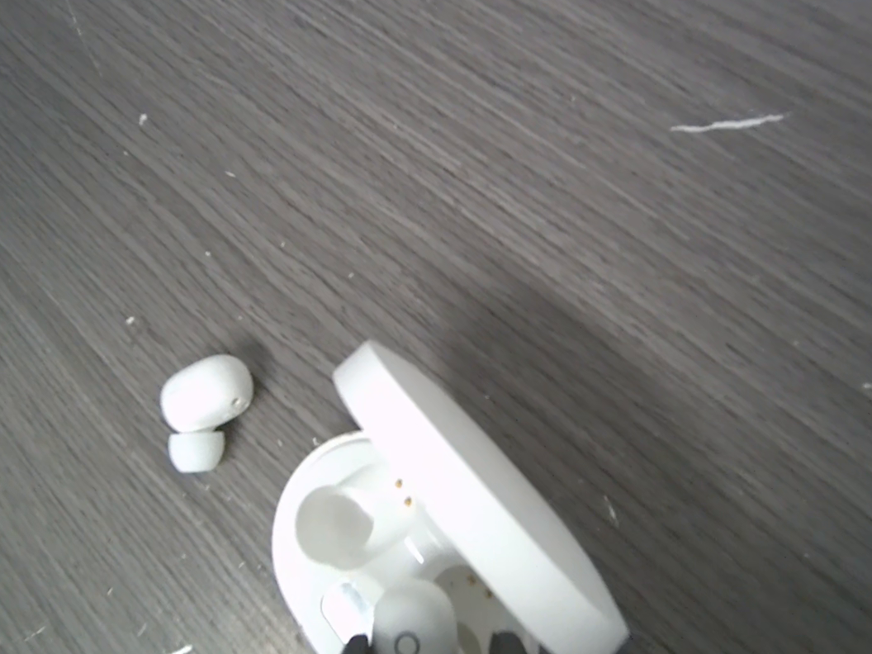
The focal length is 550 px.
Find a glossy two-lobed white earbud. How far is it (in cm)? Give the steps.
Location: (208, 392)
Endpoints: (172, 461), (227, 355)
Span in the image = √((227 - 172)² + (461 - 355)²) = 119 px
Real span ≈ 2.7 cm
Distance = focal length · real span / span in the image = 550 · 2.7 / 119 = 12.5 cm
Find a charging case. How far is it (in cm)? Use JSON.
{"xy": [428, 492], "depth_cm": 7.4}
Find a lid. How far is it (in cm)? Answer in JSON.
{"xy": [495, 516], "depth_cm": 7.1}
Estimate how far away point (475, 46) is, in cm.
14.7
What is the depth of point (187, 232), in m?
0.15
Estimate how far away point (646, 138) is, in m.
0.13
